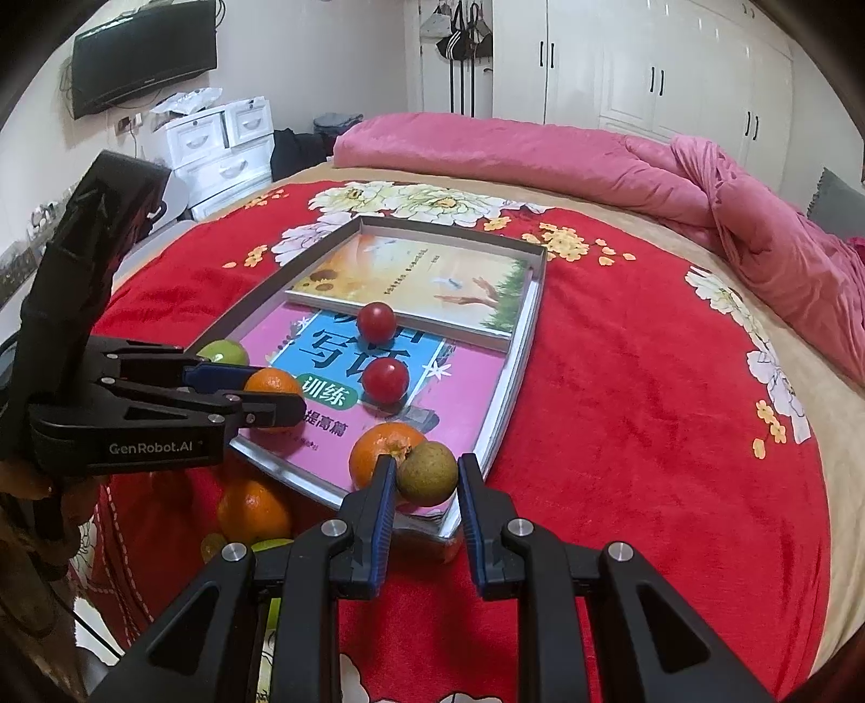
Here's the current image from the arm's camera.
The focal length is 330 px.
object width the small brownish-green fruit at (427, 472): 0.02 m
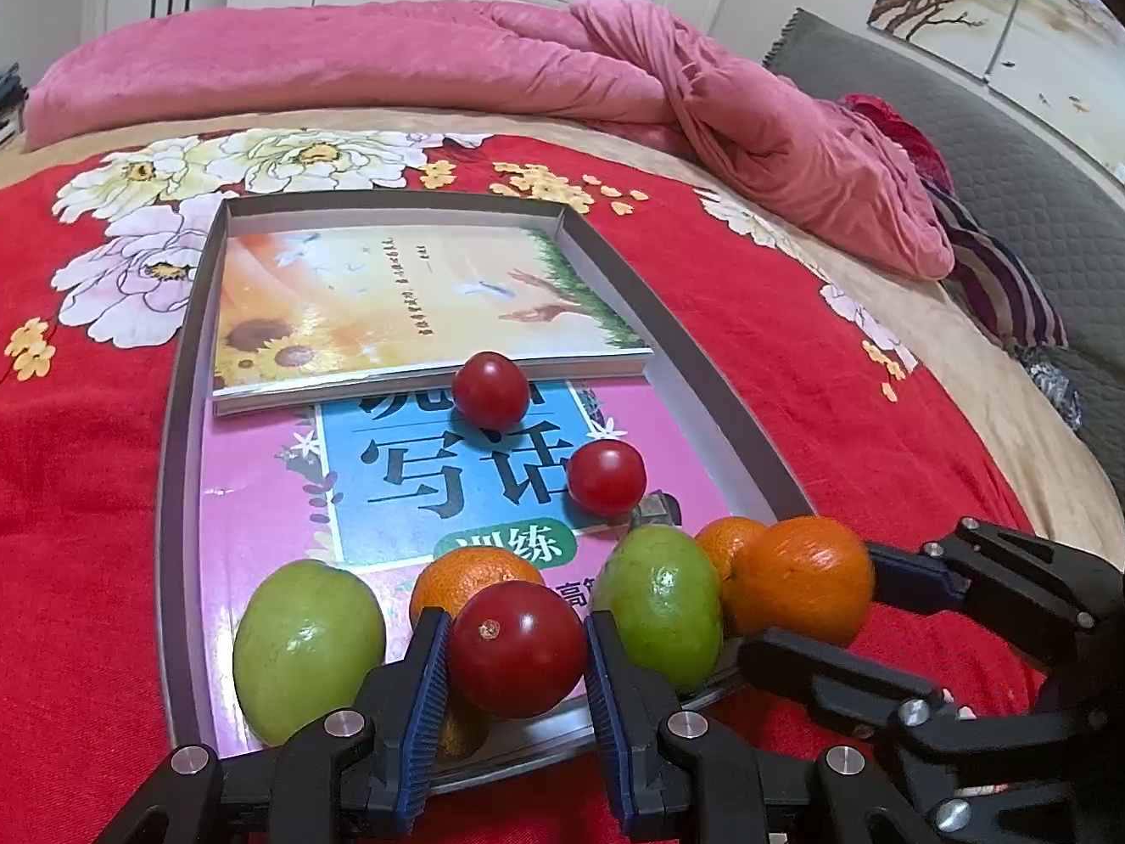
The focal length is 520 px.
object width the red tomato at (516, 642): 0.03 m
